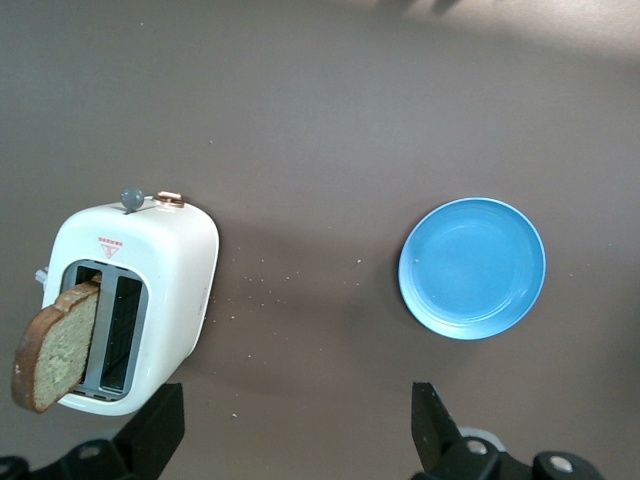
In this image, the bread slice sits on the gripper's left.
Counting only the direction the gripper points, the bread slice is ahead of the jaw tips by 175 millimeters.
